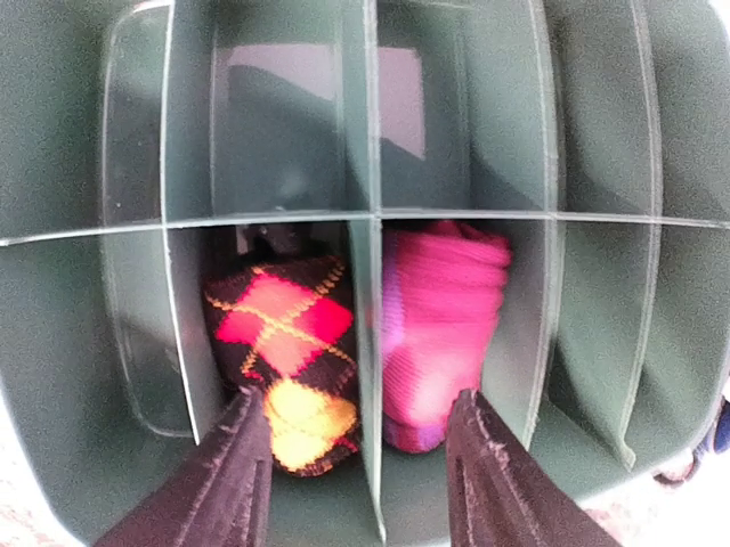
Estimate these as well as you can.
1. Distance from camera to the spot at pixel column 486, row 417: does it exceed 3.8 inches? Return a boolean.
False
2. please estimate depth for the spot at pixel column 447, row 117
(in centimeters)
17.5 centimeters
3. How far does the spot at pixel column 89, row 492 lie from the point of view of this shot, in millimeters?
111 millimeters
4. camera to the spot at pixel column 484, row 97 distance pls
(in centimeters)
15.7 centimeters
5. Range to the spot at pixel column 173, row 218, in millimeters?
105 millimeters
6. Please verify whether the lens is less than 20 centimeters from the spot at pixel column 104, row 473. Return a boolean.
True
